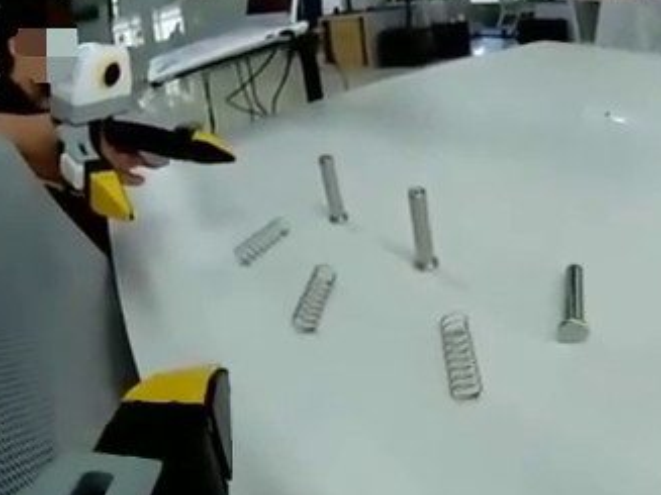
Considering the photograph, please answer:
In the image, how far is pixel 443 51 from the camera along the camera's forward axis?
16.302 feet

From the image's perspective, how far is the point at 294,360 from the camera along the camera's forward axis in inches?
9.55

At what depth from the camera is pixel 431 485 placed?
15.9 centimetres

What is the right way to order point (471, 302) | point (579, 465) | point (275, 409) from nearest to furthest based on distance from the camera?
point (579, 465) < point (275, 409) < point (471, 302)

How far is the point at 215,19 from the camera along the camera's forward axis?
513.1 cm

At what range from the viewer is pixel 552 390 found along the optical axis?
0.179 metres

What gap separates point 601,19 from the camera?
898 millimetres

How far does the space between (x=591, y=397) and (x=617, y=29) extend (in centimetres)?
115.9

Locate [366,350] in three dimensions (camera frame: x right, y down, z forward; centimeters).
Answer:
(1.8, 5.8, 23.6)

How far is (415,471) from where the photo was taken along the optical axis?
167mm

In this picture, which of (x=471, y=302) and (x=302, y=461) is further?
(x=471, y=302)

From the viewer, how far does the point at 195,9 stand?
16.646 ft

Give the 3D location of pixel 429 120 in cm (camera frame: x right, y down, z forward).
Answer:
(13.4, -17.6, 56.2)

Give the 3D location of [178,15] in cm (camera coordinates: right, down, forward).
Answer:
(-229.3, -301.7, 506.9)

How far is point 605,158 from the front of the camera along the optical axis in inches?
14.15

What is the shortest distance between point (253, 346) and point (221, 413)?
0.162 metres

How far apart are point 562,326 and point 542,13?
18.343ft

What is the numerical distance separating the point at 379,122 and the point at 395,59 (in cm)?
505.1

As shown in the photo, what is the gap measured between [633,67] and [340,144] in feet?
2.200

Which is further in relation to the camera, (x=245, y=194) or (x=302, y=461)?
(x=245, y=194)

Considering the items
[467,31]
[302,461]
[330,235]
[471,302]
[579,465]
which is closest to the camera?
[579,465]

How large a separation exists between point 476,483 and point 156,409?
132mm
